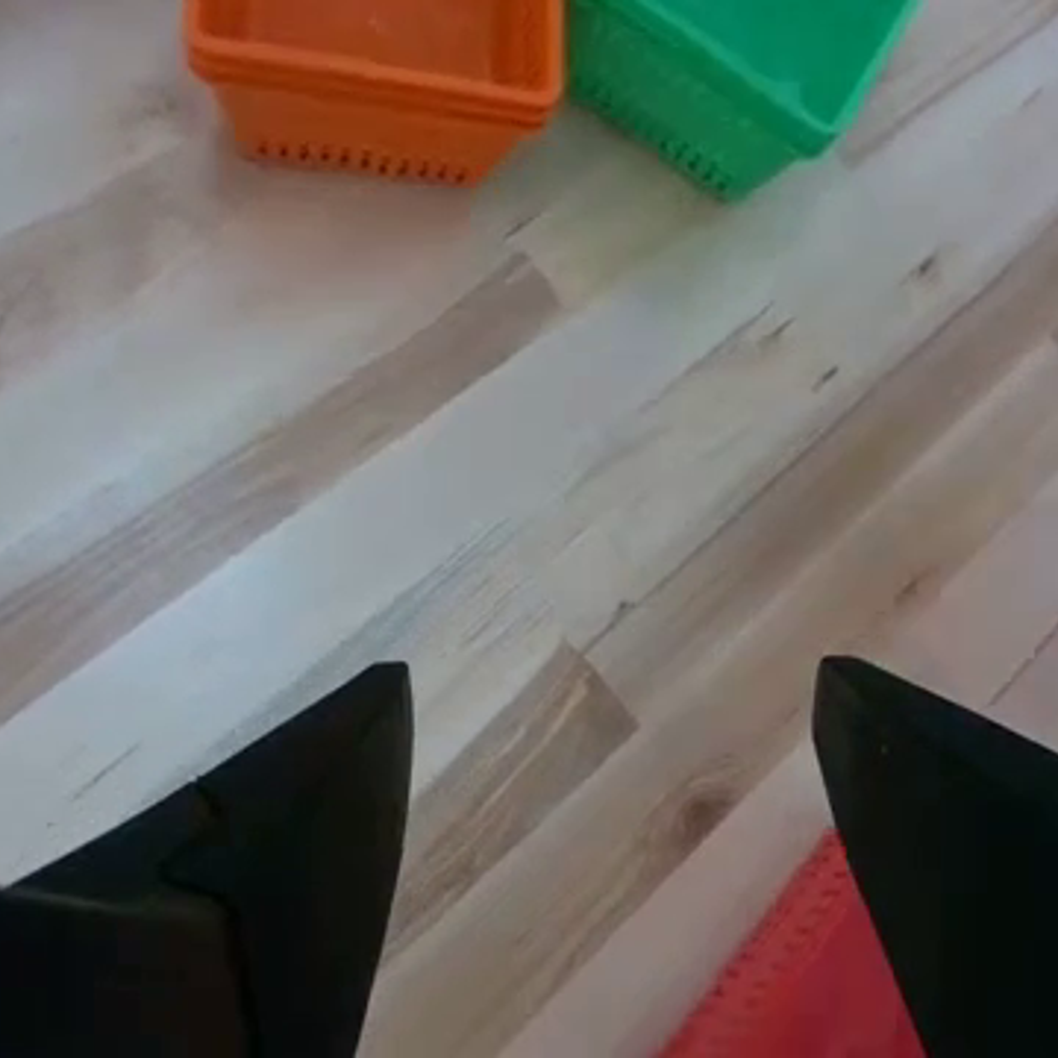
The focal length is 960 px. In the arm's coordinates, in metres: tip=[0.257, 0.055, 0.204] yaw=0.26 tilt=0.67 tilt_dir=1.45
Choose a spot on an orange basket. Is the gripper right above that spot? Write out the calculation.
Orange basket: pixel (377, 86)
Where the gripper would land: (373, 766)
Gap right in the picture ~ -0.017 m
Gap up in the picture ~ 0.195 m
Picture right, in the arm's axes = (cos(yaw), sin(yaw)) = (cos(0.26), sin(0.26)) = (0.966, 0.257)
Picture up, in the arm's axes = (-sin(yaw), cos(yaw)) = (-0.257, 0.966)
Move = gap right * picture right + gap up * picture up = -0.017 * (0.966, 0.257) + 0.195 * (-0.257, 0.966) = (-0.067, 0.184) m
Target = tip + move = (0.257, 0.055) + (-0.067, 0.184) = (0.190, 0.239) m
Distance to move = sqrt((-0.067)**2 + 0.184**2) = 0.196 m
Lined up (within 0.02 m)? 0.196 >= 0.02, so no
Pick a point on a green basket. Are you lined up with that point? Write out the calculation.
Green basket: pixel (736, 77)
Where the gripper would land: (373, 766)
Gap right in the picture ~ 0.103 m
Gap up in the picture ~ 0.226 m
Picture right, in the arm's axes = (cos(yaw), sin(yaw)) = (cos(0.26), sin(0.26)) = (0.966, 0.257)
Picture up, in the arm's axes = (-sin(yaw), cos(yaw)) = (-0.257, 0.966)
Move = gap right * picture right + gap up * picture up = 0.103 * (0.966, 0.257) + 0.226 * (-0.257, 0.966) = (0.041, 0.245) m
Target = tip + move = (0.257, 0.055) + (0.041, 0.245) = (0.298, 0.300) m
Distance to move = sqrt(0.041**2 + 0.245**2) = 0.248 m
Lined up (within 0.02 m)? 0.248 >= 0.02, so no
